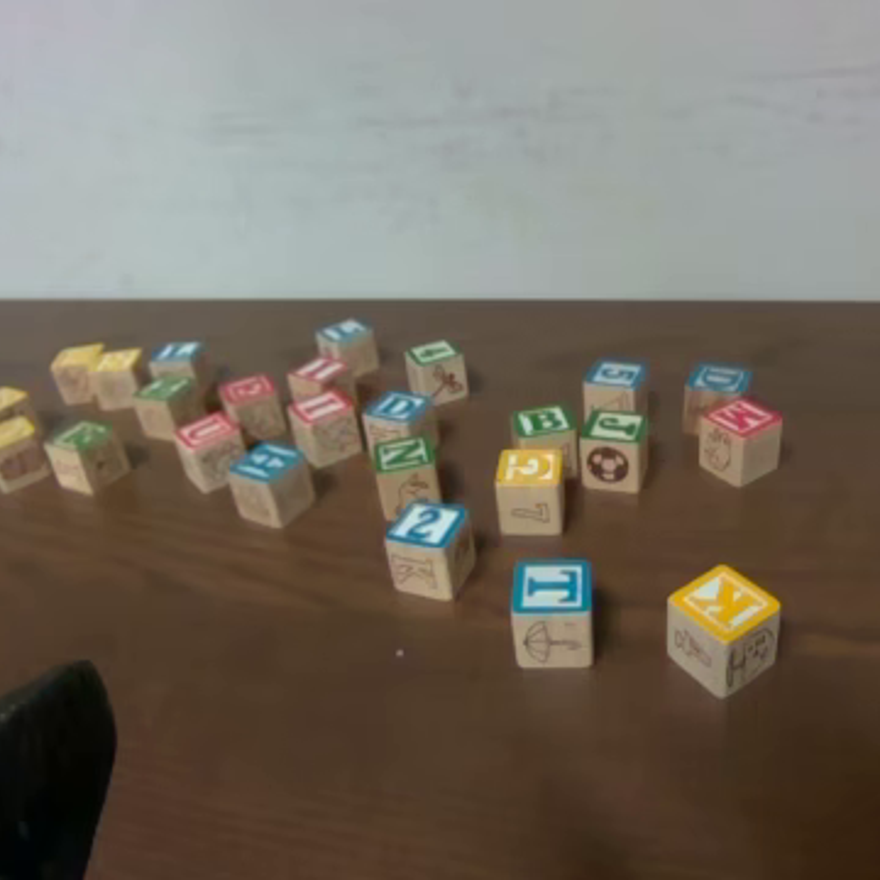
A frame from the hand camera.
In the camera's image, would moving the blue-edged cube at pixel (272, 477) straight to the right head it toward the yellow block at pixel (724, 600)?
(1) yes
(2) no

1

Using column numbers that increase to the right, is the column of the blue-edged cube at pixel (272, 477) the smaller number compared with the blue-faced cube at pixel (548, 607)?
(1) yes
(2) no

1

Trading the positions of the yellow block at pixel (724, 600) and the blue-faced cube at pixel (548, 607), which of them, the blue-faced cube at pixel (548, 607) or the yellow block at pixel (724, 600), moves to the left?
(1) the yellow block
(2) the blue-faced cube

1

